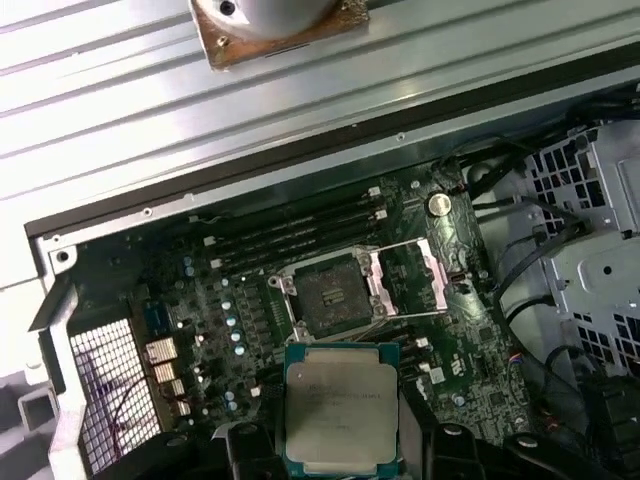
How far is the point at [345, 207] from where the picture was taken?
Approximately 35.5 cm.
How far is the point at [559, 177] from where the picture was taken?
Approximately 32.5 cm.
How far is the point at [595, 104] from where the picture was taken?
Approximately 28.8 cm.
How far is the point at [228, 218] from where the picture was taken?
Approximately 35.4 cm.
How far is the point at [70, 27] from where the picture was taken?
Approximately 38.1 cm.
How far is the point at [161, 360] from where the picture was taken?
Approximately 32.5 cm.
